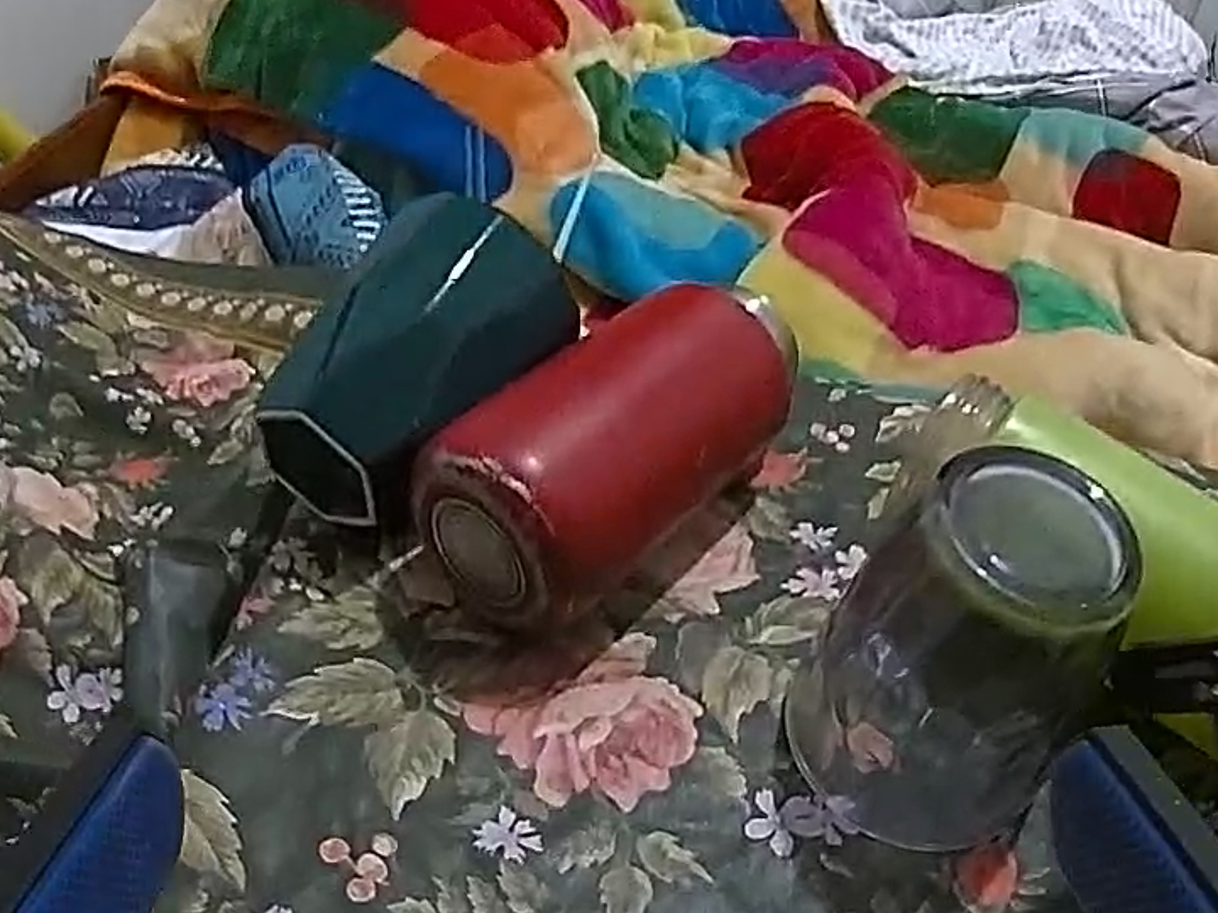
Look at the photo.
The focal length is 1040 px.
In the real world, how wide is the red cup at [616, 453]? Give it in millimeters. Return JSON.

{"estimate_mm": 59}

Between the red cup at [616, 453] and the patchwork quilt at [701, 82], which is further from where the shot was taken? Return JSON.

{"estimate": "patchwork quilt"}

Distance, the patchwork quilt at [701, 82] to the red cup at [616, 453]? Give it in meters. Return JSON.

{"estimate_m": 0.618}

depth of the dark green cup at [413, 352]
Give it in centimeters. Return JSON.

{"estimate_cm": 27.4}

